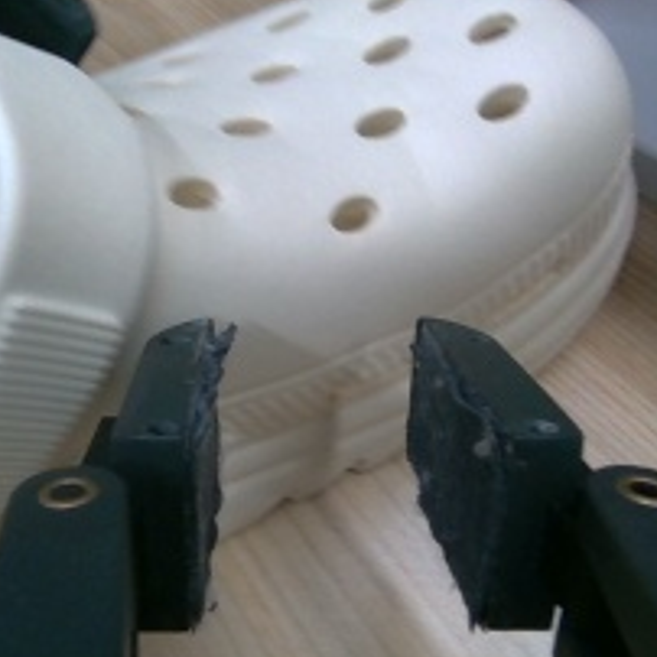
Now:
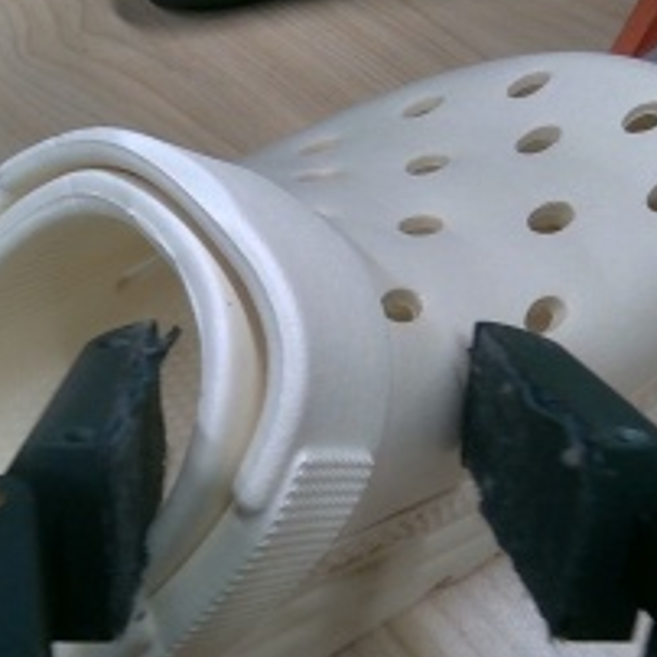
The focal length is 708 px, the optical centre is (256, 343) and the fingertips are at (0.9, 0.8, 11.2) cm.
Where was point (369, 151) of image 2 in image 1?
[224, 61]
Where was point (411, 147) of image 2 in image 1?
[264, 58]
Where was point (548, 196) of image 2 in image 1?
[381, 102]
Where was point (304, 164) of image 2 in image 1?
[157, 73]
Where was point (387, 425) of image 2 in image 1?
[147, 294]
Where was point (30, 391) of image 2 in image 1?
out of view
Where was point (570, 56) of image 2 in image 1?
out of view
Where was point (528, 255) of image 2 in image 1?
[347, 157]
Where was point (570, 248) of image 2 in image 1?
[393, 152]
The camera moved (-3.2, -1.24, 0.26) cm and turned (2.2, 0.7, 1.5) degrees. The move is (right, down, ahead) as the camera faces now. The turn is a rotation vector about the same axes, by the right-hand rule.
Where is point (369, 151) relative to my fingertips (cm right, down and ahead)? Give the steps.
Match in image 1: (224, 61)
Lens distortion: small
Corrected for the turn = (224, 61) rotated by (-2.2, -0.7, -1.5) degrees = (209, 93)
Parallax in x = 209 − 369 = -160 px
Pixels from centre = 209 − 256 = -47 px
Depth = (focal length × move right − pixels from centre × move ahead) / parallax = (708 × (-3.2) − (-47) × 0.26) / (-160) = (-2265.6 − (-12.22)) / (-160) = -2253.38 / (-160) = 14.1 cm
Right of the camera = (x − centre x) × depth / focal length = (369 − 256) × 14.1 / 708 = 2.3 cm
Down from the camera = (y − centre y) × depth / focal length = (151 − 343) × 14.1 / 708 = -3.8 cm
Offset = (right, down, depth) − fingertips = (2.3, -3.8, 14.1) − (0.9, 0.8, 11.2) = (1.4, -4.6, 2.9) cm
Between the fingers? no
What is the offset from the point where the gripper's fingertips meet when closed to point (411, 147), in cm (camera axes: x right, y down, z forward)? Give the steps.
Match in image 1: (264, 58)
Lens distortion: small
Corrected for the turn = (264, 58) rotated by (-2.2, -0.7, -1.5) degrees = (248, 89)
Parallax in x = 248 − 411 = -163 px
Pixels from centre = 248 − 256 = -8 px
Depth = (focal length × move right − pixels from centre × move ahead) / parallax = (708 × (-3.2) − (-8) × 0.26) / (-163) = (-2265.6 − (-2.08)) / (-163) = -2263.52 / (-163) = 13.9 cm
Right of the camera = (x − centre x) × depth / focal length = (411 − 256) × 13.9 / 708 = 3.0 cm
Down from the camera = (y − centre y) × depth / focal length = (147 − 343) × 13.9 / 708 = -3.8 cm
Offset = (right, down, depth) − fingertips = (3.0, -3.8, 13.9) − (0.9, 0.8, 11.2) = (2.1, -4.6, 2.7) cm
Between the fingers? no
